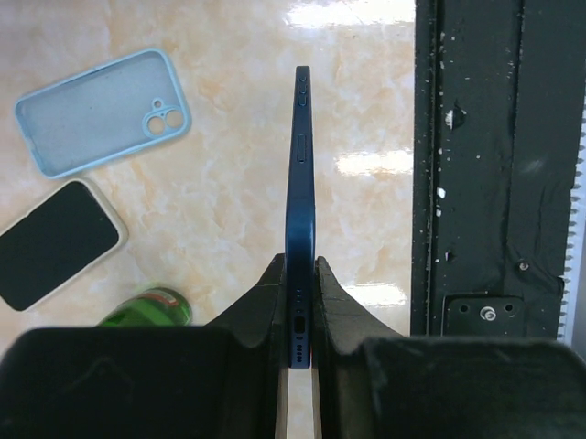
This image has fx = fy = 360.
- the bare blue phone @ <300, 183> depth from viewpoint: 102mm
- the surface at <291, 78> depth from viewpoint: 306mm
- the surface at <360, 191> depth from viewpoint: 323mm
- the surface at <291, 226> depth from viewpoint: 91mm
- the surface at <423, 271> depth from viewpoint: 336mm
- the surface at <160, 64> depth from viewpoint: 310mm
